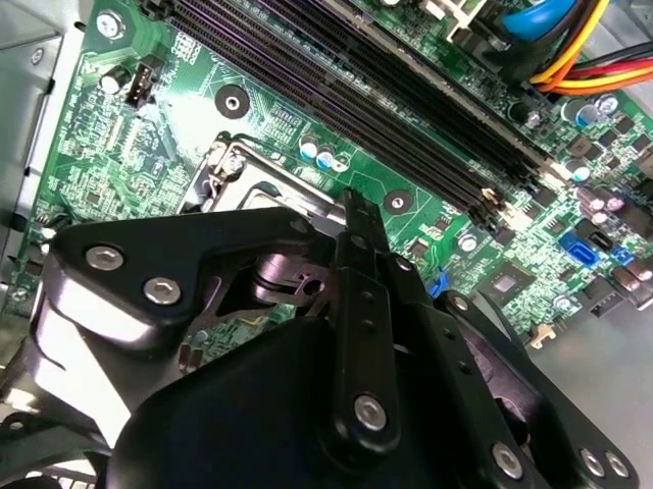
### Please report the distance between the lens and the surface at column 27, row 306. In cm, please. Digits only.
19.0

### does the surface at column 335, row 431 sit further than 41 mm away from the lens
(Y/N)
Y.

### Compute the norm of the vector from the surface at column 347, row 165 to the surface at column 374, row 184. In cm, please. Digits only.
1.4

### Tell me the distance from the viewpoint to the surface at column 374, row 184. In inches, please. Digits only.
6.4

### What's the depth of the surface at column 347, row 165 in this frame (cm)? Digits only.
15.7

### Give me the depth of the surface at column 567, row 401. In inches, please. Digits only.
3.9

